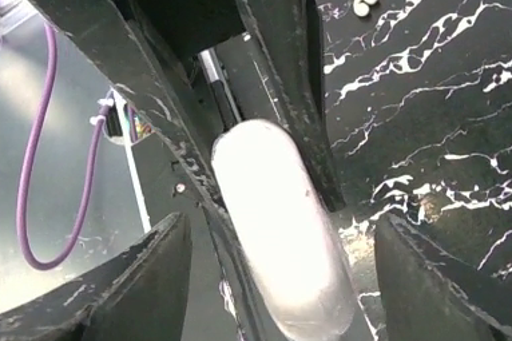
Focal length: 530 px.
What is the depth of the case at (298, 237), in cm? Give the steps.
Real span ~ 2.5 cm
Edges: (245, 259), (332, 224)
Span in pixels = sqrt((332 - 245)**2 + (259 - 224)**2) = 94 px
Distance from the camera = focal length * real span / span in pixels = 530 * 2.5 / 94 = 14.1 cm
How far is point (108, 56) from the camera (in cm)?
13.8
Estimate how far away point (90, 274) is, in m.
0.096
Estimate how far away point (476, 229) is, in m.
0.410
